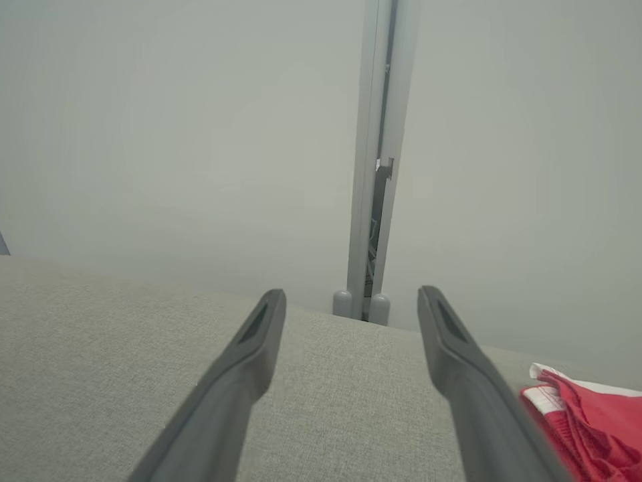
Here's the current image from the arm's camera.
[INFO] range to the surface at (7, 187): 836 mm
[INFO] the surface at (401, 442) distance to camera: 213 mm
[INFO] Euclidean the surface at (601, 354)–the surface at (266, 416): 631 mm
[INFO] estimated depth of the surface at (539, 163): 473 mm
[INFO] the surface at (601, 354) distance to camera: 537 mm
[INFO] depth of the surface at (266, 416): 231 mm
